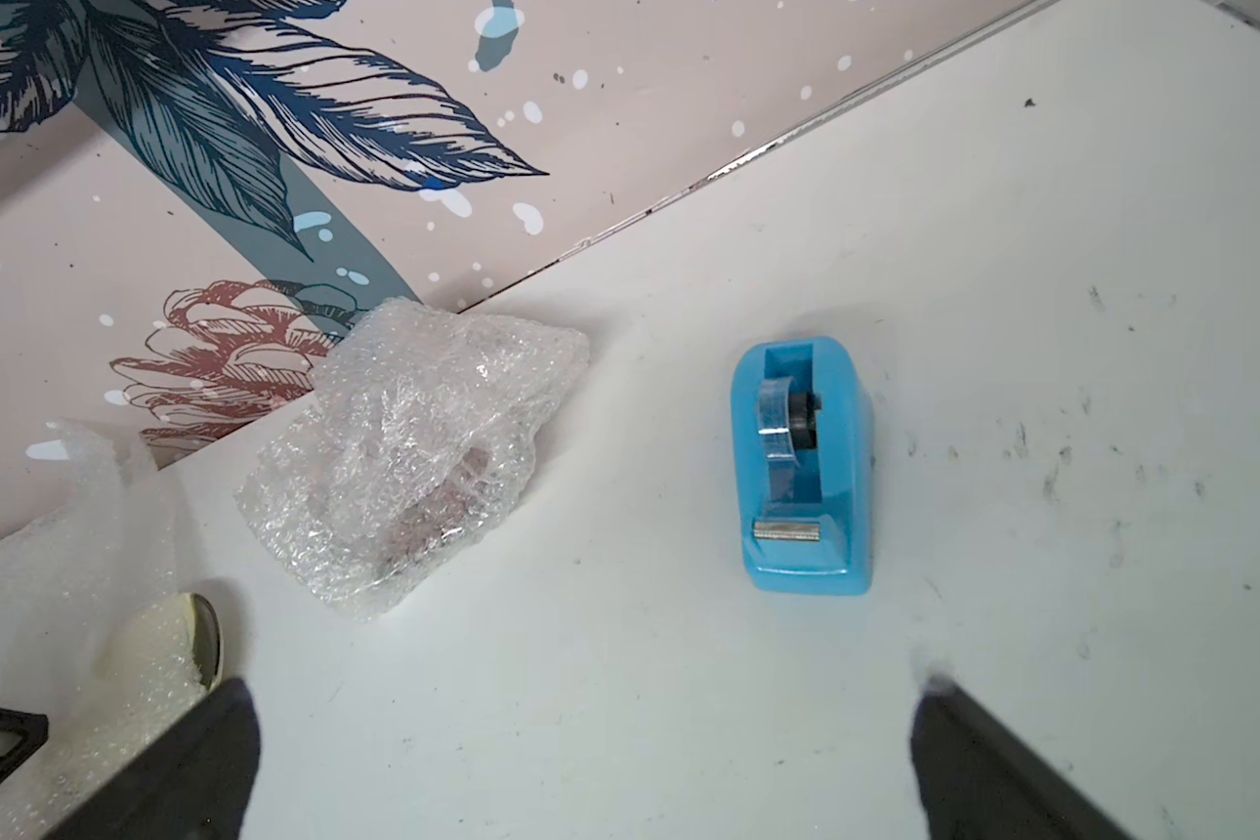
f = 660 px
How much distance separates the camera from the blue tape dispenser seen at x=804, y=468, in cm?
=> around 28.4 cm
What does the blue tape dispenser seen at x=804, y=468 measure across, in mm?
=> around 55 mm
